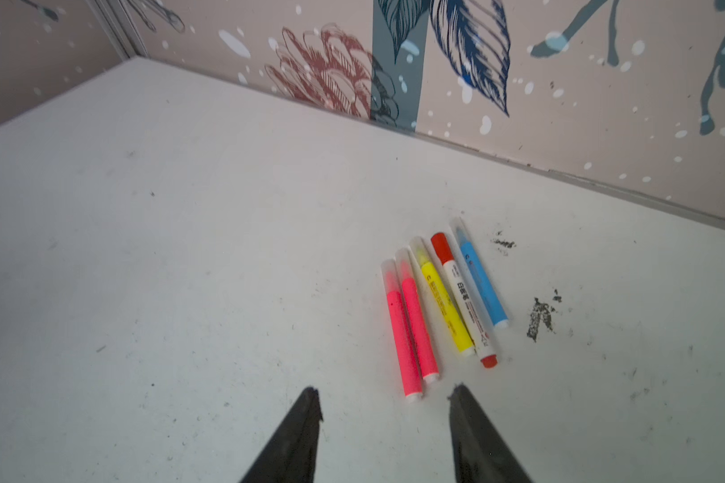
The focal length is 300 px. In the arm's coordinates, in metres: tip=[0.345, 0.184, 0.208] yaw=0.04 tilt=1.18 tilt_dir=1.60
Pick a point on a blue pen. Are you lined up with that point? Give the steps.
Blue pen: at (478, 272)
Where the gripper would land if lowered vertically: (372, 464)
Error right in the picture ~ 0.112 m
Error up in the picture ~ 0.158 m
Picture right, in the arm's axes = (cos(yaw), sin(yaw)) = (cos(0.04), sin(0.04)) = (0.999, 0.040)
Picture up, in the arm's axes = (-sin(yaw), cos(yaw)) = (-0.040, 0.999)
Move = error right * picture right + error up * picture up = 0.112 * (0.999, 0.040) + 0.158 * (-0.040, 0.999) = (0.106, 0.162) m
Target = tip + move = (0.345, 0.184) + (0.106, 0.162) = (0.451, 0.346) m
Distance to move = sqrt(0.106**2 + 0.162**2) = 0.194 m
Lined up (within 0.02 m)? 0.194 >= 0.02, so no
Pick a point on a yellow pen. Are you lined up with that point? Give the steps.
Yellow pen: at (463, 341)
Where the gripper would land if lowered vertically: (372, 464)
Error right in the picture ~ 0.085 m
Error up in the picture ~ 0.087 m
Picture right, in the arm's axes = (cos(yaw), sin(yaw)) = (cos(0.04), sin(0.04)) = (0.999, 0.040)
Picture up, in the arm's axes = (-sin(yaw), cos(yaw)) = (-0.040, 0.999)
Move = error right * picture right + error up * picture up = 0.085 * (0.999, 0.040) + 0.087 * (-0.040, 0.999) = (0.081, 0.090) m
Target = tip + move = (0.345, 0.184) + (0.081, 0.090) = (0.426, 0.274) m
Distance to move = sqrt(0.081**2 + 0.090**2) = 0.121 m
Lined up (within 0.02 m)? 0.121 >= 0.02, so no
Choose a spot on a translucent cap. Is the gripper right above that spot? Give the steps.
Translucent cap: at (418, 248)
Where the gripper would land if lowered vertically: (372, 464)
Error right in the picture ~ 0.050 m
Error up in the picture ~ 0.191 m
Picture right, in the arm's axes = (cos(yaw), sin(yaw)) = (cos(0.04), sin(0.04)) = (0.999, 0.040)
Picture up, in the arm's axes = (-sin(yaw), cos(yaw)) = (-0.040, 0.999)
Move = error right * picture right + error up * picture up = 0.050 * (0.999, 0.040) + 0.191 * (-0.040, 0.999) = (0.042, 0.193) m
Target = tip + move = (0.345, 0.184) + (0.042, 0.193) = (0.387, 0.377) m
Distance to move = sqrt(0.042**2 + 0.193**2) = 0.198 m
Lined up (within 0.02 m)? 0.198 >= 0.02, so no
